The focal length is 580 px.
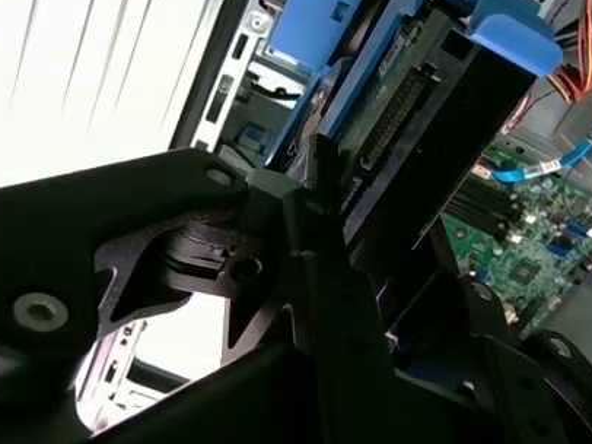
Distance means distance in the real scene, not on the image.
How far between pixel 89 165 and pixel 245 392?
471mm

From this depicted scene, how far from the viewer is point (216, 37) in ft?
0.92

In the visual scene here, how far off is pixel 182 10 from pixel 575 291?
15.94 inches

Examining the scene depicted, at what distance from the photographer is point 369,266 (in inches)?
5.19

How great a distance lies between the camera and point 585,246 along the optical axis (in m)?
0.48

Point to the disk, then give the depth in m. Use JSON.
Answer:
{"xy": [426, 129], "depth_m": 0.119}

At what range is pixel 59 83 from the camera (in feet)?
1.57

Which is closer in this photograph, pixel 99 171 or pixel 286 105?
pixel 99 171

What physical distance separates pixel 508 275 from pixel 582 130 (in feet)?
0.48

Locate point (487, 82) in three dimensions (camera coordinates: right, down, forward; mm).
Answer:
(38, -28, 114)

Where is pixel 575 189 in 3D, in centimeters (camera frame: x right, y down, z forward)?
(23.1, -2.7, 46.4)

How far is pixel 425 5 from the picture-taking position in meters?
0.14

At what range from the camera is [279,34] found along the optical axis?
27.8 centimetres

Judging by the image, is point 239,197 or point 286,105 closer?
point 239,197

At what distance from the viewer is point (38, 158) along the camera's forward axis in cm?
51.0

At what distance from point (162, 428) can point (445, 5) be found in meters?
0.11

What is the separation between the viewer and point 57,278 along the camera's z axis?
0.08 m

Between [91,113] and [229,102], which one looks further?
[91,113]
